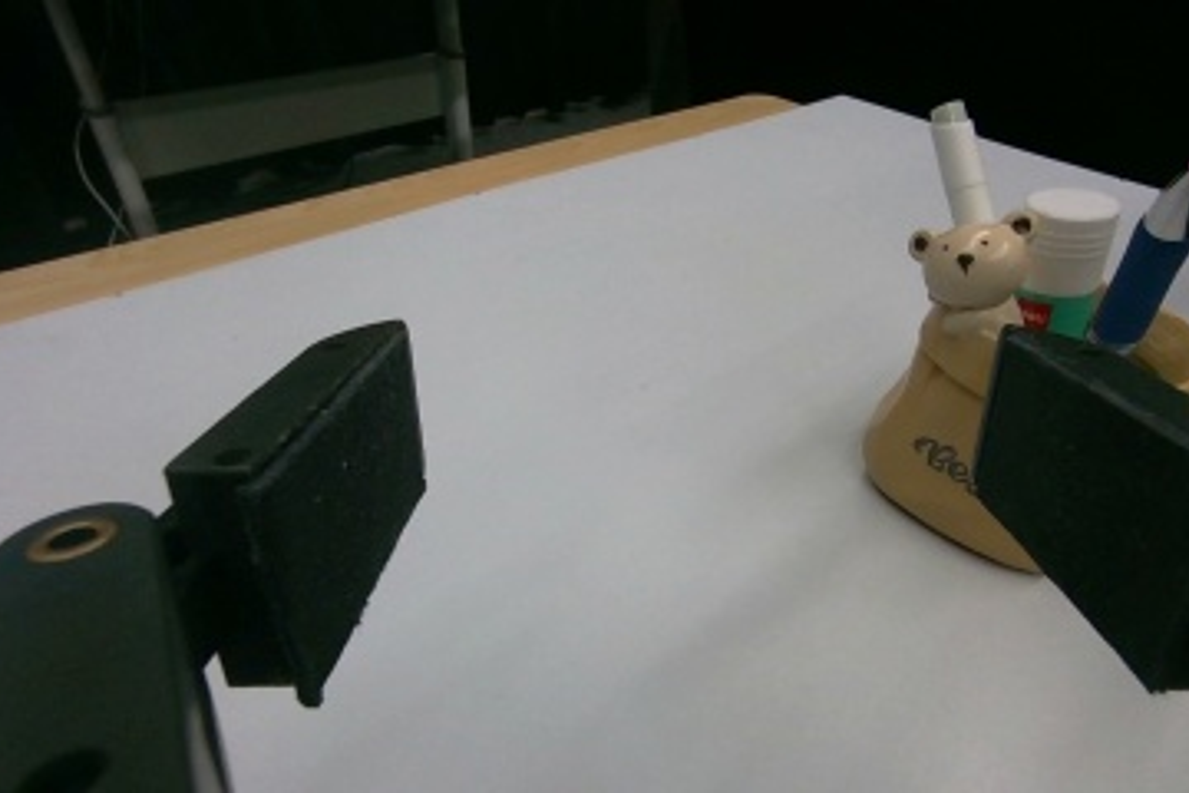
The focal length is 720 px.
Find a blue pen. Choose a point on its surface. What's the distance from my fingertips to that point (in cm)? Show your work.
Where the fingertips would meet: pixel (710, 409), depth ≈ 11.2 cm
Blue pen: pixel (1170, 223), depth ≈ 14.5 cm
Ahead = object depth − fingertip depth = 14.5 − 11.2 = 3.3 cm
Right of the fingertips ≈ 9.7 cm
Down from the fingertips ≈ -3.7 cm
Distance = √(ahead² + right² + down²) = √(3.3² + 9.7² + (-3.7)²) = 10.9 cm
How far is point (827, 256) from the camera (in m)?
0.413
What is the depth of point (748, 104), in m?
0.699
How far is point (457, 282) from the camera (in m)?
0.368
